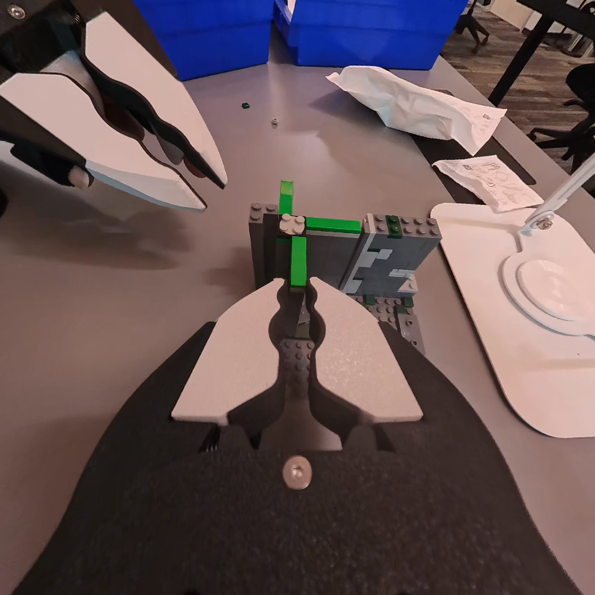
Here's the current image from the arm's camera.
1. Of point <496, 63> and point <330, 260>, which sits deeper in the scene?
point <496, 63>
2. Tell me the distance between point <330, 260> and point <314, 220>.
3.0 centimeters
3. what depth is point <314, 220> at
14.5 centimeters
4. How far do you reckon point <590, 108> is from point <106, 39>?
240.6 centimeters
